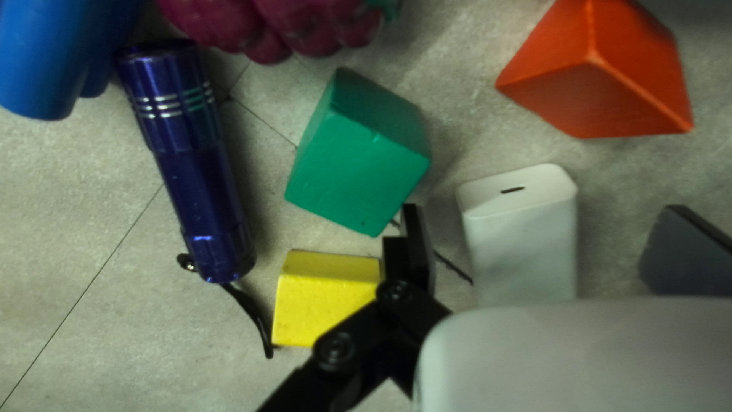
Query: does the purple flashlight seen at [187, 160] sit closer to the lens than point [612, 379] does
Result: No.
Query: How much is the distance from the purple flashlight seen at [187, 160] to the red block seen at [602, 73] (cm)?
Result: Roughly 12.1 cm.
Query: The green block seen at [358, 152] vs point [249, 238]: is the first one nearer the camera?
Result: Yes.
Query: how about the red block seen at [602, 73], is it farther than 17 cm from the camera
Result: No.
Query: distance camera point [444, 41]
Answer in cm.
Result: Roughly 13.2 cm.
Query: How far away does point [57, 324] sit from the point where this was shot (cm)?
Result: Roughly 20.9 cm.
Query: quick q: point [685, 325] under 6 cm from the cam?
Result: No.
Query: Where along the depth axis is point [524, 321], counting from the camera (cm)?
Result: Roughly 7.7 cm.
